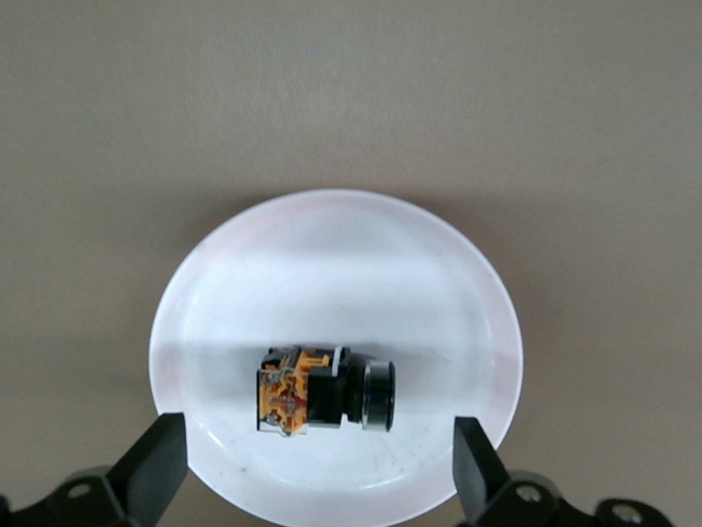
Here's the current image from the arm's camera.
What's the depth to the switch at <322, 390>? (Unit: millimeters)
214
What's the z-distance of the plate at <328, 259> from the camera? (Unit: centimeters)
22.8
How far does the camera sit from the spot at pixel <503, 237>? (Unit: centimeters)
22.9
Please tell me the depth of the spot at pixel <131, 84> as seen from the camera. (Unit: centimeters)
21.3
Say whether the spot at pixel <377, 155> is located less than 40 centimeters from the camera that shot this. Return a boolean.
true
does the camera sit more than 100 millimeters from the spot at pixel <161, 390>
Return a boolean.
true
